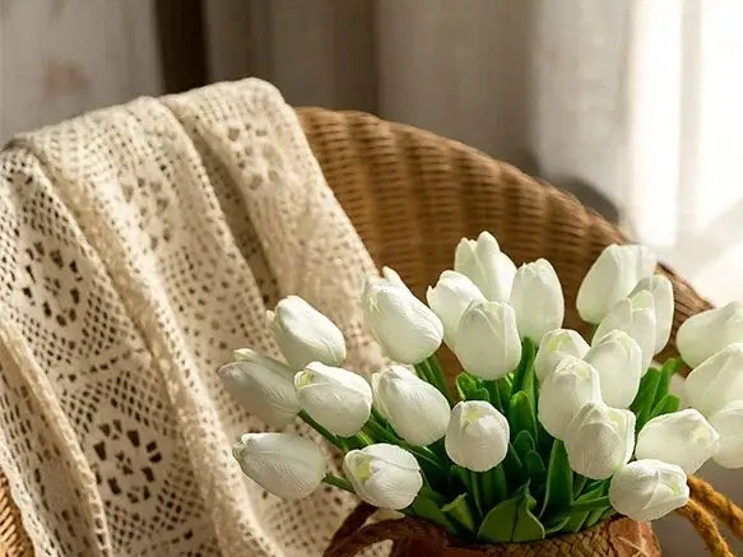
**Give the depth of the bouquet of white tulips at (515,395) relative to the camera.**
approx. 50 in

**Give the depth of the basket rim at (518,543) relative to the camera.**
approx. 50 in

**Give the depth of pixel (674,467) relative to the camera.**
approx. 48 in

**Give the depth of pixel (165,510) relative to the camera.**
approx. 58 in

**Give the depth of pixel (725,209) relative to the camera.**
approx. 65 in

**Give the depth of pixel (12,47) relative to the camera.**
approx. 72 in

